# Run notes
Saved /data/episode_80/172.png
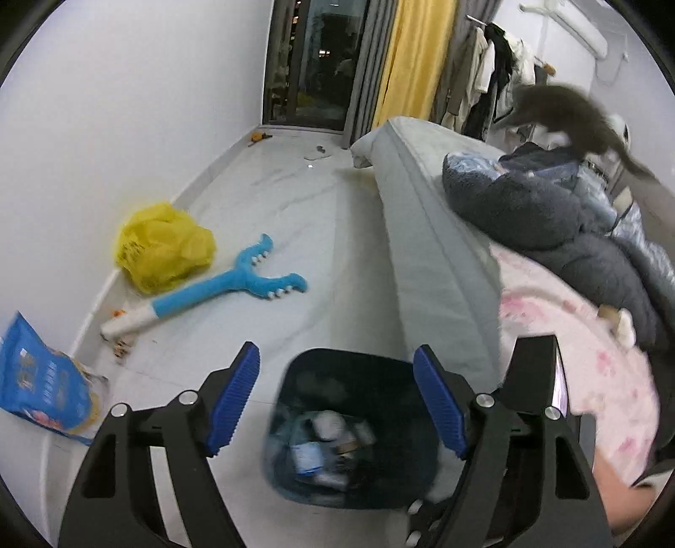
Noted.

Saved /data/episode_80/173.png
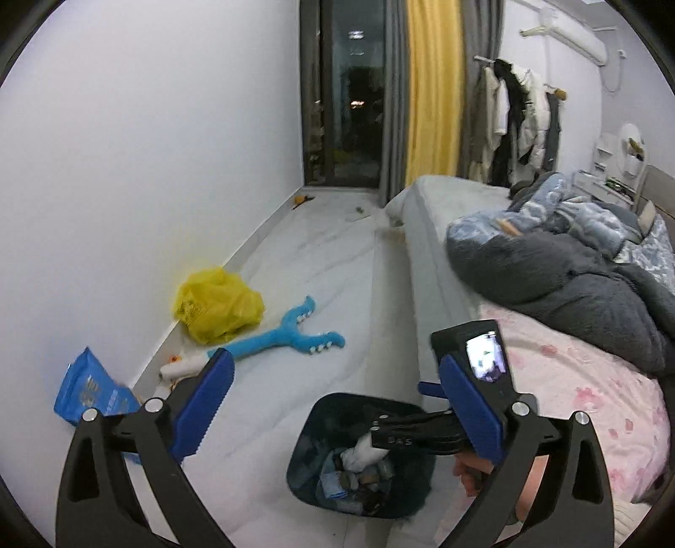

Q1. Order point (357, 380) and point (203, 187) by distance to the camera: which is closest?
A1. point (357, 380)

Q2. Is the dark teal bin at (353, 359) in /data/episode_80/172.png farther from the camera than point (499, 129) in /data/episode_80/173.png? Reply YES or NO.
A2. NO

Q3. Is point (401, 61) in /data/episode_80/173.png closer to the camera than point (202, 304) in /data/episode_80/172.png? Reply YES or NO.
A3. NO

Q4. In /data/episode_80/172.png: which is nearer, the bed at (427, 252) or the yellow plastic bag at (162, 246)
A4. the bed

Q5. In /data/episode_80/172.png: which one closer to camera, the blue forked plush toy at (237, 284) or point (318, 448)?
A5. point (318, 448)

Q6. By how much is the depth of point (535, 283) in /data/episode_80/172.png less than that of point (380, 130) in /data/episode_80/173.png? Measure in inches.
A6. 68.1 in

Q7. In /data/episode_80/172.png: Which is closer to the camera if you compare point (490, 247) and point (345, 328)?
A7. point (490, 247)

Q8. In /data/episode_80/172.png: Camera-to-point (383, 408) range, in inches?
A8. 18.5 in

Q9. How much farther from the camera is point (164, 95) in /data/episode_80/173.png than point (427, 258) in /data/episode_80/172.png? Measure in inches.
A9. 3.3 in

